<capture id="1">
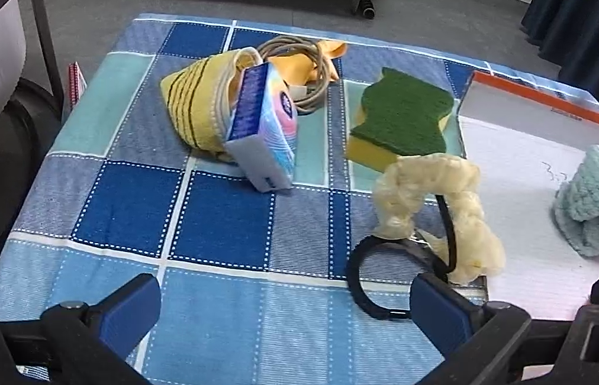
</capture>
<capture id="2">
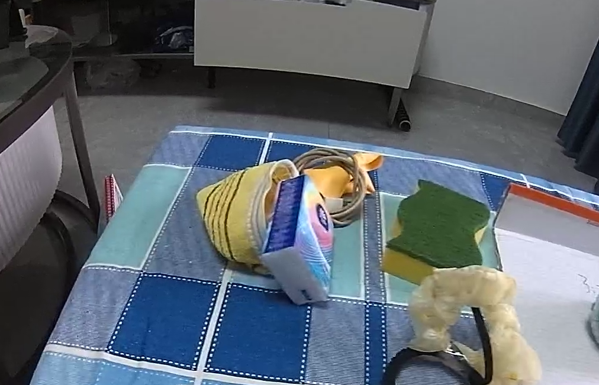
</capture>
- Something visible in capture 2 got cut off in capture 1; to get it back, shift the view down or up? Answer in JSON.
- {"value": "up"}
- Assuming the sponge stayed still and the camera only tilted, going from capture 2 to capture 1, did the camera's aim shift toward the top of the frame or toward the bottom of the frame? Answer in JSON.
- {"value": "toward the bottom of the frame"}
